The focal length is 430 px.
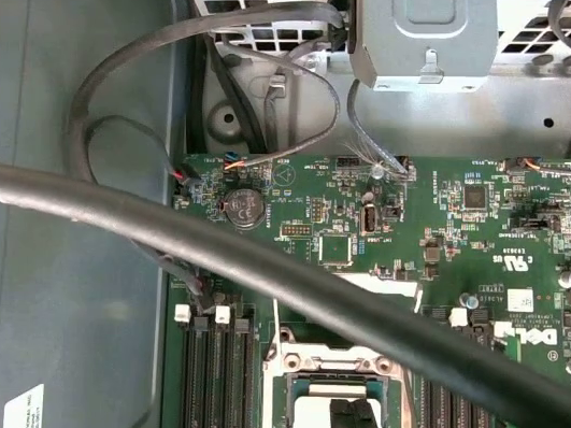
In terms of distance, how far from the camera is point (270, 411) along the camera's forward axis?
0.216 metres

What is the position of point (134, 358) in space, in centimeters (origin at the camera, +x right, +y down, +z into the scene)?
(-6.8, 6.6, 19.4)

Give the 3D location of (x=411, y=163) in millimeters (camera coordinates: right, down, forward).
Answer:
(67, -27, 226)

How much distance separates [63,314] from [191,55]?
17.3 cm

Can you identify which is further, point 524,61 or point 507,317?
point 524,61

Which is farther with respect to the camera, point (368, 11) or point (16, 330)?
point (368, 11)

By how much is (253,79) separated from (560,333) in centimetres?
21.8

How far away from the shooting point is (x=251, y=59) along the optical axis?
25.4 cm

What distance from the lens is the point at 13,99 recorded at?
0.113 m

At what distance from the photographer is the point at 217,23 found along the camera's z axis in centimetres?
15.4

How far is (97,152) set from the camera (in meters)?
0.153

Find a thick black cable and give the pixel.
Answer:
(273, 271)

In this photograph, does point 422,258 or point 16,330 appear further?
point 422,258

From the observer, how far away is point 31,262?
121 millimetres

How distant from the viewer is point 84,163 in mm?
133

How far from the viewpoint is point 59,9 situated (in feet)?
0.434

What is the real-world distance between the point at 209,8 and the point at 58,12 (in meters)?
0.087

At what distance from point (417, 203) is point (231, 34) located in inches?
5.25
